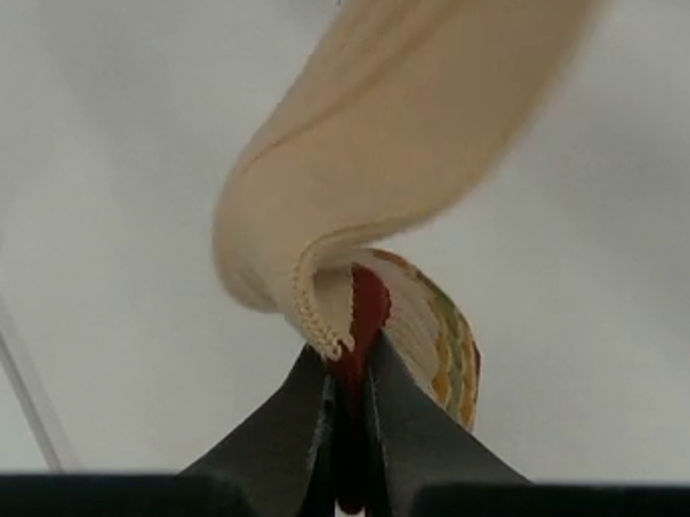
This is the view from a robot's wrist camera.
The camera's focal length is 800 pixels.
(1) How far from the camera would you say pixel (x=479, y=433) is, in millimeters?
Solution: approximately 365 mm
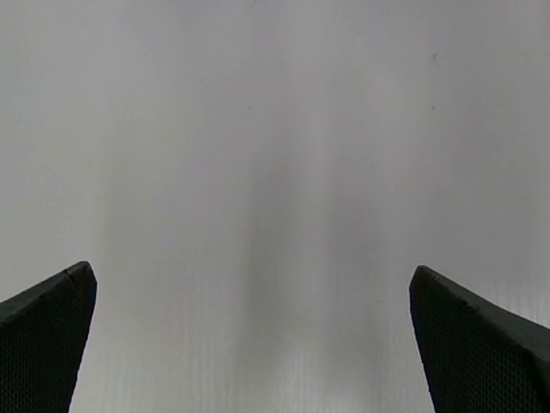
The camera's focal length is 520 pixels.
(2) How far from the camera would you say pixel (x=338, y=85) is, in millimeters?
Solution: approximately 297 mm
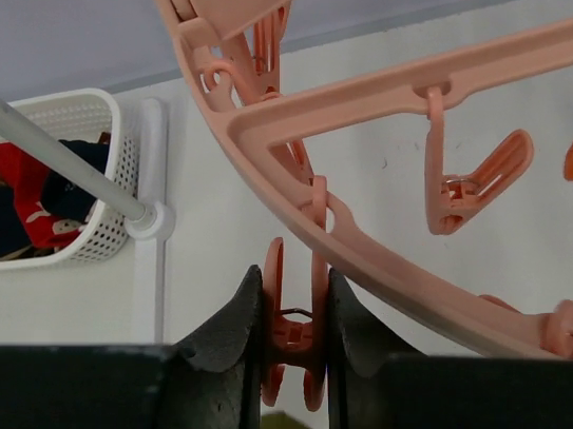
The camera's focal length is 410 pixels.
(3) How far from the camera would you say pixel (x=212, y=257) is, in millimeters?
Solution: approximately 505 mm
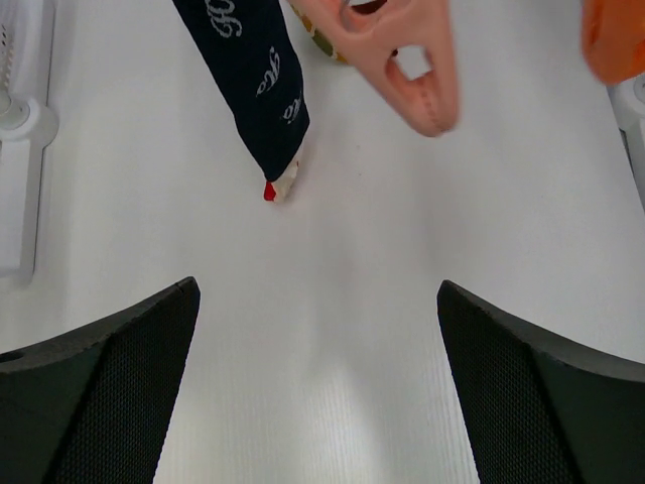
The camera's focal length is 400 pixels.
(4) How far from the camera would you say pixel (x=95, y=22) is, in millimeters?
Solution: approximately 468 mm
